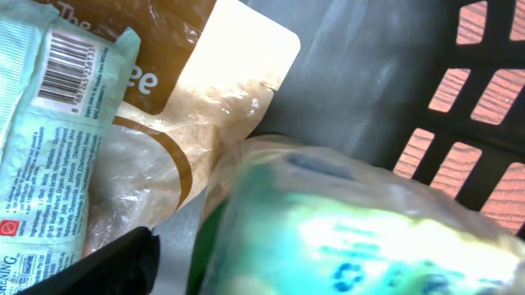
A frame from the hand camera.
what in-plane offset gets the end effector aligned with the pale green pack @ column 66, row 69 in the wrist cam view Shift 70mm left and 56mm up.
